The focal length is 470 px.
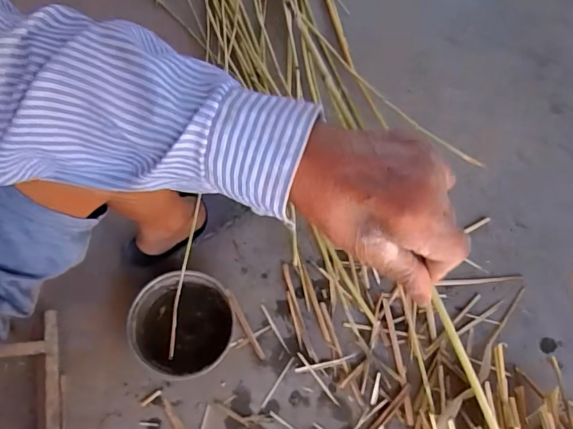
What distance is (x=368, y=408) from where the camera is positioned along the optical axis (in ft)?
2.495

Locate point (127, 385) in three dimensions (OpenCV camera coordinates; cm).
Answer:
(-25.3, 27.1, 75.1)

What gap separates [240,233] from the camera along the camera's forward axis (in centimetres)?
85.9

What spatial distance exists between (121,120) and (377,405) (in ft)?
2.108

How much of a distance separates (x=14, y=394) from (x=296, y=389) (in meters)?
0.442

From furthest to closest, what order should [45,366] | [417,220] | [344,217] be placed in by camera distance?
[45,366]
[344,217]
[417,220]

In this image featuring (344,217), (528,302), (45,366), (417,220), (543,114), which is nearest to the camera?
(417,220)

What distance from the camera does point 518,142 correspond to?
93.8 cm

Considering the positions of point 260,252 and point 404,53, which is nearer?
point 260,252

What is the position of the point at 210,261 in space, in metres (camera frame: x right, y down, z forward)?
(-0.135, 0.084, 0.836)

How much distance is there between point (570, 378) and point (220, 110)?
792mm

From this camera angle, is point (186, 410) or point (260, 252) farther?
point (260, 252)

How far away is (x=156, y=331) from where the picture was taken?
2.543ft

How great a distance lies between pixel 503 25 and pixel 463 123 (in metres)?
0.298

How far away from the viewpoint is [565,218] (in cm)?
89.2

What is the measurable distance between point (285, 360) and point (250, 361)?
0.057 m

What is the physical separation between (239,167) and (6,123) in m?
0.156

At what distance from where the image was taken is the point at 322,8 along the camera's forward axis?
1.068 m

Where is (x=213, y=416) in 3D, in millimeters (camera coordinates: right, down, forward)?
(-116, 320, 747)

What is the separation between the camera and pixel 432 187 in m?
0.267

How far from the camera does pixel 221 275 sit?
82.3cm

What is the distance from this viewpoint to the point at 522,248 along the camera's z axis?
874 mm
